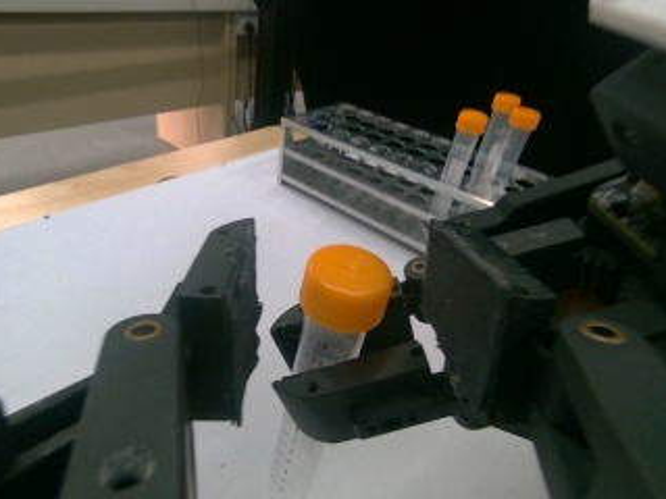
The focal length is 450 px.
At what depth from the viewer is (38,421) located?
0.062m

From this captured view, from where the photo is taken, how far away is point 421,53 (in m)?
1.171

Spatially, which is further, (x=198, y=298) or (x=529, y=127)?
(x=529, y=127)

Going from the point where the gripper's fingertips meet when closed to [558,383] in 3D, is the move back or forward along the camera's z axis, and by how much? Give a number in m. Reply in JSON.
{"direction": "back", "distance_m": 0.038}

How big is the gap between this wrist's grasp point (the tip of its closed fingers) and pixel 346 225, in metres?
0.328

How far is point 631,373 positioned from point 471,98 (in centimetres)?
117.0

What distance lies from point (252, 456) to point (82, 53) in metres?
1.504

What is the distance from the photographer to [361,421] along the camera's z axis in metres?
0.114

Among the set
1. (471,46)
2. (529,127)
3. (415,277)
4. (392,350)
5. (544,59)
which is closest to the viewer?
(392,350)

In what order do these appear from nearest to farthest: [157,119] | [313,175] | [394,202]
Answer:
[394,202] → [313,175] → [157,119]

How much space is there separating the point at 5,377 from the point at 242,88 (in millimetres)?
1730

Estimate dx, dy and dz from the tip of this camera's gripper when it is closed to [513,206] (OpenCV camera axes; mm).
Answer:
(56, -15, 35)

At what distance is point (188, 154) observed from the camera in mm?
565

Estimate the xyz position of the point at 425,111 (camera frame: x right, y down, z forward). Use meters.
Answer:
(0.248, -0.376, 1.252)

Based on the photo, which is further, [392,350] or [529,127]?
[529,127]

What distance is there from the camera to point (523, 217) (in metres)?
0.147

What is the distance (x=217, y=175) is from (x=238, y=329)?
1.415 ft

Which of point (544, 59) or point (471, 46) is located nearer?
point (544, 59)

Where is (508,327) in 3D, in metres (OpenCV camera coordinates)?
(0.029, 0.013, 0.078)

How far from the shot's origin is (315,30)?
1385 mm

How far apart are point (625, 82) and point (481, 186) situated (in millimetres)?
278

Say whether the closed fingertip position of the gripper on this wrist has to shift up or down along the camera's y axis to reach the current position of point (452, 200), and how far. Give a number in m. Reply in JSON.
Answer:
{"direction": "up", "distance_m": 0.041}

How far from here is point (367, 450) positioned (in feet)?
0.799

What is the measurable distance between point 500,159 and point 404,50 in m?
0.935

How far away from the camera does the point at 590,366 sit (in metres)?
0.065

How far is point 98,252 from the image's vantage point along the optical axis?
1.139ft

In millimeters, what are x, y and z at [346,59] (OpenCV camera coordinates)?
(38, -565, 1346)
